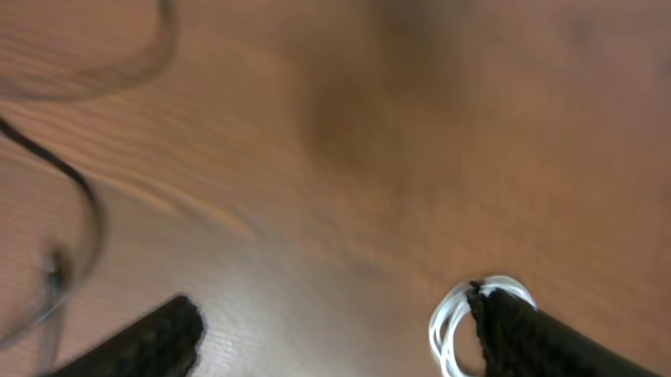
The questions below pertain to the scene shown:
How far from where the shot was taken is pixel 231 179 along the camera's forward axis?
0.26 meters

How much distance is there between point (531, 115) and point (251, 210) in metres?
0.24

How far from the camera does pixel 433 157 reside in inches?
10.81

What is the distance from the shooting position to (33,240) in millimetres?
250

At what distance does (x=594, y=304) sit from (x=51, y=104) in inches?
17.76

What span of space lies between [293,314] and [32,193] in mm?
209

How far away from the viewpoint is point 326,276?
0.869 ft

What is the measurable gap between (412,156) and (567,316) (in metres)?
0.18

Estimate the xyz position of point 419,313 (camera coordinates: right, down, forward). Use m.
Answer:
(0.065, 0.098, 0.269)

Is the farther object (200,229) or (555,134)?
(555,134)

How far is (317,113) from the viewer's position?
0.882ft

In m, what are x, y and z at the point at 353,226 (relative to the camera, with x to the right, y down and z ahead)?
(0.014, 0.030, 0.268)

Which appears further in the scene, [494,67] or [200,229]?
[494,67]

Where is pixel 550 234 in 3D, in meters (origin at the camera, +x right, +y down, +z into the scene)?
(0.176, 0.038, 0.280)

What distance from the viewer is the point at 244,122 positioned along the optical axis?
26.4 centimetres

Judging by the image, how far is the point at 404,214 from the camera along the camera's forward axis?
0.27m

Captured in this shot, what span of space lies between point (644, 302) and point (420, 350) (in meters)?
0.20

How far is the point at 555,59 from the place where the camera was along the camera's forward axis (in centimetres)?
28.5

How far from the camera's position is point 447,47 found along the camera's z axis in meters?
0.28

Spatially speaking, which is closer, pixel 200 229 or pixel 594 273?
pixel 200 229

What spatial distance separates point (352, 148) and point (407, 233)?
7.9 centimetres
